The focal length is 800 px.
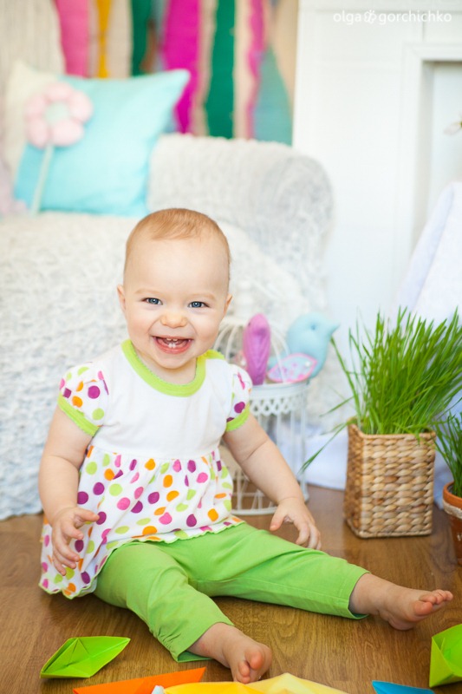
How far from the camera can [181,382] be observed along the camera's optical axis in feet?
3.77

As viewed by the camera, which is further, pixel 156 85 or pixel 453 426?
pixel 156 85

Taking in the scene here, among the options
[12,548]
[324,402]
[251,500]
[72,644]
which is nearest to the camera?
[72,644]

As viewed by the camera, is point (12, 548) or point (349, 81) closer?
point (12, 548)

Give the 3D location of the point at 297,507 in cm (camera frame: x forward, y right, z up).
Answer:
(111, 9, -22)

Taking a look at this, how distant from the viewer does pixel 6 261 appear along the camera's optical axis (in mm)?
1468

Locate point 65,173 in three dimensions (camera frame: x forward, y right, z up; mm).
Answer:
(1979, -407, 425)

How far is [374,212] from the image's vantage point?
6.90 feet

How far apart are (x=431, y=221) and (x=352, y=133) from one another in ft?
2.15

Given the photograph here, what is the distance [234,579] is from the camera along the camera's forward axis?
1.09 m

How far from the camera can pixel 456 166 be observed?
6.99ft

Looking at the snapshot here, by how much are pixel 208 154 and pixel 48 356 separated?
0.76 metres

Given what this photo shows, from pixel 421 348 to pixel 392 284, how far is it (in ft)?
2.59

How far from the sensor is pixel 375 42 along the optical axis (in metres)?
2.07

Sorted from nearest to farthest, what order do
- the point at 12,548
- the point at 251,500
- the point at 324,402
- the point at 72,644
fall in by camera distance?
1. the point at 72,644
2. the point at 12,548
3. the point at 251,500
4. the point at 324,402

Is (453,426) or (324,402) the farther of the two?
(324,402)

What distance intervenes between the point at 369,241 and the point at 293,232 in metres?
0.38

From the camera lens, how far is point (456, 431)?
1.29 metres

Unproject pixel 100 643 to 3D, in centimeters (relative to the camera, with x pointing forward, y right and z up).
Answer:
(96, -16, -35)

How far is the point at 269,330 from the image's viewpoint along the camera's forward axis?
4.91 ft

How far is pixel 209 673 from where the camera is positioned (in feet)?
2.98

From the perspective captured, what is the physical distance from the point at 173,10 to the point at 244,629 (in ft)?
6.25

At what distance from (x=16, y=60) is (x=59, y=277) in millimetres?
1045
